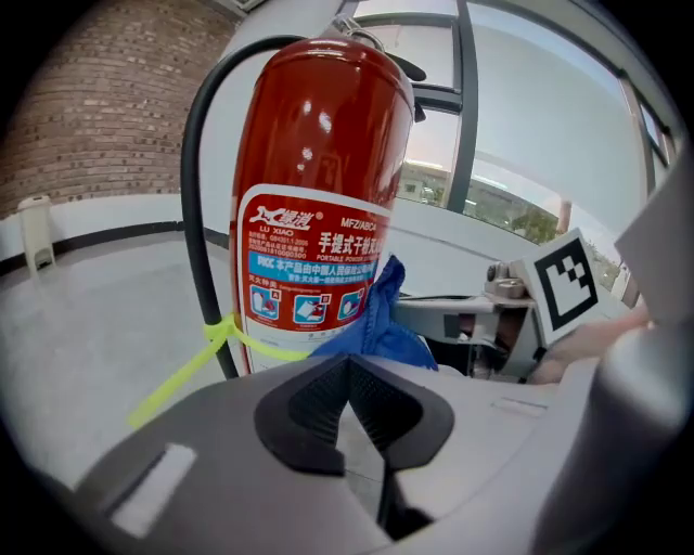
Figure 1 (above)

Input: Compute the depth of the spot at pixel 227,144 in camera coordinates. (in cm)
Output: Its depth is about 72.2 centimeters.
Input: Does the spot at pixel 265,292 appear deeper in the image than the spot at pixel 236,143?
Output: no
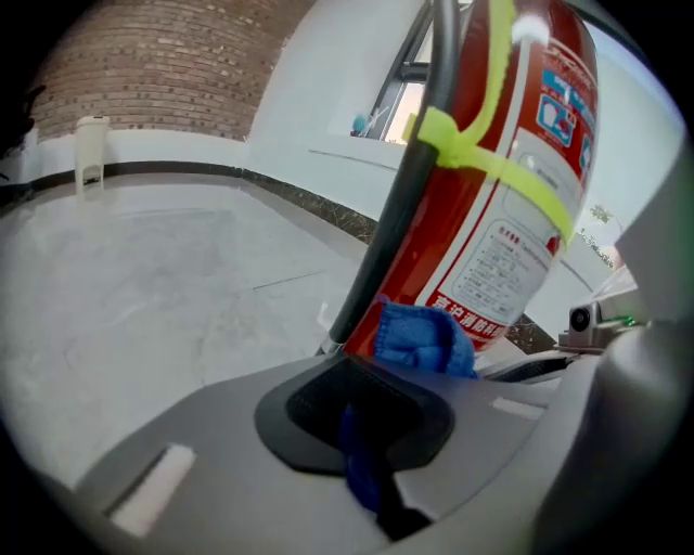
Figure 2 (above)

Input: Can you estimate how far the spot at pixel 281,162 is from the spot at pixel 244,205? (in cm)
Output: Straight line: 53.5 centimeters.
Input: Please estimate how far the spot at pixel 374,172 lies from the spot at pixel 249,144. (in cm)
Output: Straight line: 134.1 centimeters.
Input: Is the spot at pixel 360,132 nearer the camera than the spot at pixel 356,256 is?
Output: no
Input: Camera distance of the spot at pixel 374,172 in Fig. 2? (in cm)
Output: The camera is 55.4 centimeters from the spot at pixel 374,172 in Fig. 2.
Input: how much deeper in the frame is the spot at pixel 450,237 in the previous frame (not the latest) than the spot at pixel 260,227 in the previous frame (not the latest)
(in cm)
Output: My estimate is 36.7 centimeters.
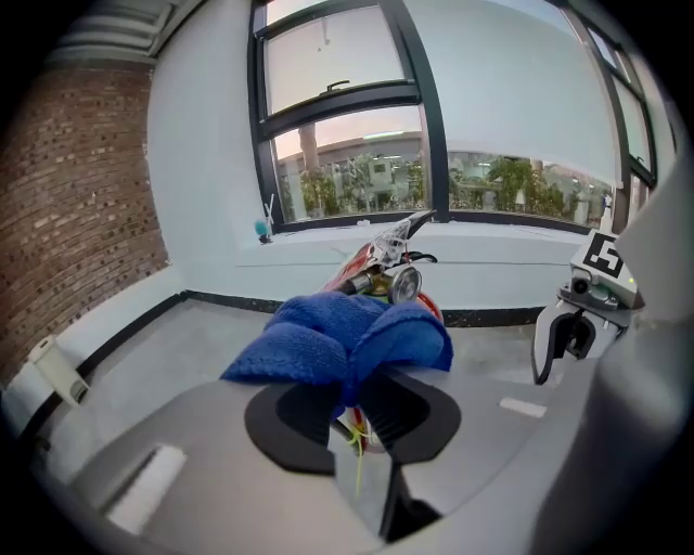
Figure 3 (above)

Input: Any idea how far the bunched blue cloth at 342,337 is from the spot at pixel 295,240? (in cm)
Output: Straight line: 66.5 centimeters.
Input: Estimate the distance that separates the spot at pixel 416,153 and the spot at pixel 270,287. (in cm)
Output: I'd say 100.2 centimeters.
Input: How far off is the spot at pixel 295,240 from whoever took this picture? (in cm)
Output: Somewhere near 69.5 centimeters.
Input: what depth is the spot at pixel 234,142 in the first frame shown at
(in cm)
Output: The spot at pixel 234,142 in the first frame shown sits about 69.3 centimeters away.
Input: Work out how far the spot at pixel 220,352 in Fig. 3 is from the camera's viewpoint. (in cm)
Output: Depth: 61.0 centimeters.
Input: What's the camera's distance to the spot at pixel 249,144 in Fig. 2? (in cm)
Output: Looks like 109.9 centimeters.
